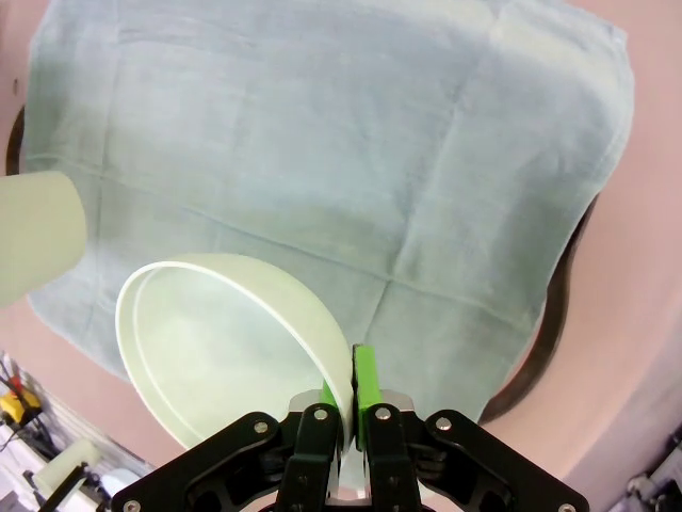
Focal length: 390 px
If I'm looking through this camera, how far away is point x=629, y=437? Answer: About 1185 millimeters
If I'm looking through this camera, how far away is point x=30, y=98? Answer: About 211 millimeters
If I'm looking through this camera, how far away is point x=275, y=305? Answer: About 108 millimeters
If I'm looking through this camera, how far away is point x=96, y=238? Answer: About 258 millimeters
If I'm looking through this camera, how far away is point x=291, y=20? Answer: About 178 millimeters
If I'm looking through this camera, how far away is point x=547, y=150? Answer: About 172 millimeters
